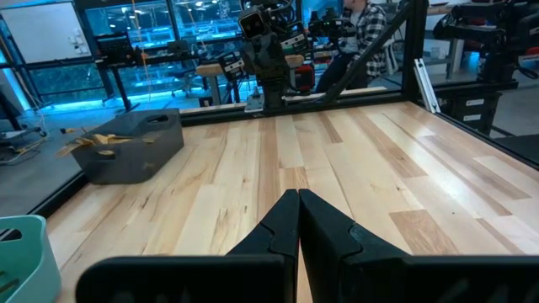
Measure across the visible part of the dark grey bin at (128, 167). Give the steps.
Real size ≈ 19.9 cm
Edge pixels: (85, 173), (179, 123)
Size in the image = √((179 − 85)² + (173 − 123)²) = 106 px
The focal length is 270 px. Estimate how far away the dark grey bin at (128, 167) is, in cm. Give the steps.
Distance from the camera = focal length × real size / size in the image = 270 × 19.9 / 106 = 50.7 cm
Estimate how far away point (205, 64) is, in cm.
193.8
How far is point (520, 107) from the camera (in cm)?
277.0
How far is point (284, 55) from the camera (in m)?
0.528
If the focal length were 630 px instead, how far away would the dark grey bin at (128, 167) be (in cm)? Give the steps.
Distance from the camera = focal length × real size / size in the image = 630 × 19.9 / 106 = 118.3 cm
